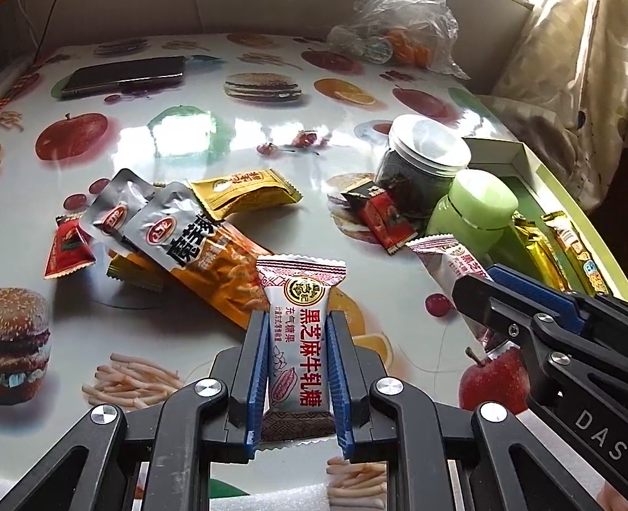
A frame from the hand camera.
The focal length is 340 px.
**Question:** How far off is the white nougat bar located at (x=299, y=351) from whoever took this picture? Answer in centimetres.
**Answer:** 11.0 centimetres from the camera.

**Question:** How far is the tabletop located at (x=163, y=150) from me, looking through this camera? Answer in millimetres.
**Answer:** 272 millimetres from the camera.

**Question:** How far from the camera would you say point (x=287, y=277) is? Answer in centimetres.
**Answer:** It's about 12.5 centimetres away.

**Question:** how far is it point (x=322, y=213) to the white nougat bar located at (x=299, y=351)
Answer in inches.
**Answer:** 6.5 inches

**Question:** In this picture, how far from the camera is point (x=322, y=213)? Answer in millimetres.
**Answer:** It's roughly 262 millimetres from the lens.

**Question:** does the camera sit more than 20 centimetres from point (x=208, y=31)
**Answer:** Yep.

